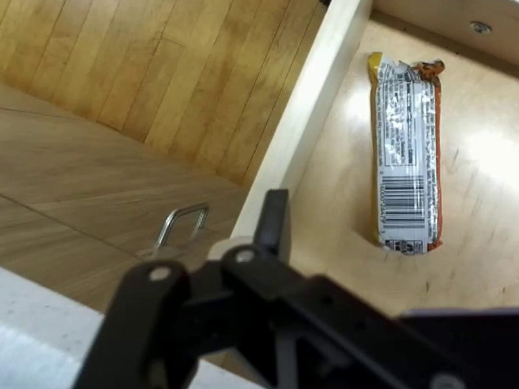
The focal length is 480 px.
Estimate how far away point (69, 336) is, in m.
0.18
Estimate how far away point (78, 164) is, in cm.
57.2
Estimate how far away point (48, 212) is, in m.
0.38
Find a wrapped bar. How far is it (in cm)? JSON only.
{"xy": [407, 158], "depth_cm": 28.7}
